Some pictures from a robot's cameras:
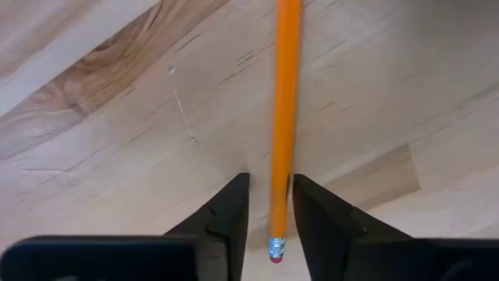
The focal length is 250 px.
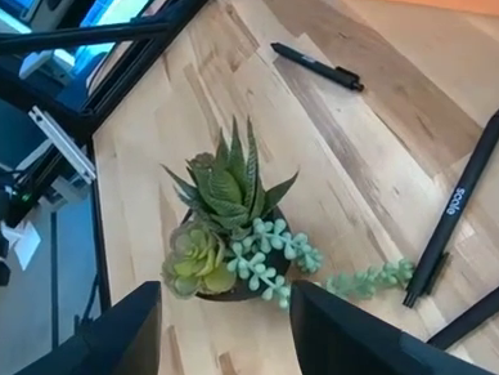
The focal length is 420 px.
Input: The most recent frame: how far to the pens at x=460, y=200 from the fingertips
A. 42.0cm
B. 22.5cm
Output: B
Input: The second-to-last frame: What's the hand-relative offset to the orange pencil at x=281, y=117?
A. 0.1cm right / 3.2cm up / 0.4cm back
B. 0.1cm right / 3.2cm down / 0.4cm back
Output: A
